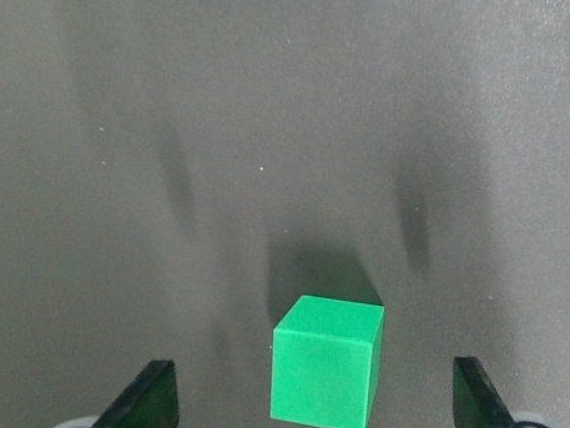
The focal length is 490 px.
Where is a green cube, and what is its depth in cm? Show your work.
Position in the image: (327, 340)
Endpoints: (316, 425), (334, 299)
Span in pixels = √((334 − 316)² + (425 − 299)²) = 127 px
Actual span ≈ 4.6 cm
Distance from the camera = focal length × actual span ÷ span in pixels = 490 × 4.6 ÷ 127 = 17.7 cm
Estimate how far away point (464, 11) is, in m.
0.169
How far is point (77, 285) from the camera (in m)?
0.219
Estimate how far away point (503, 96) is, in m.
0.171
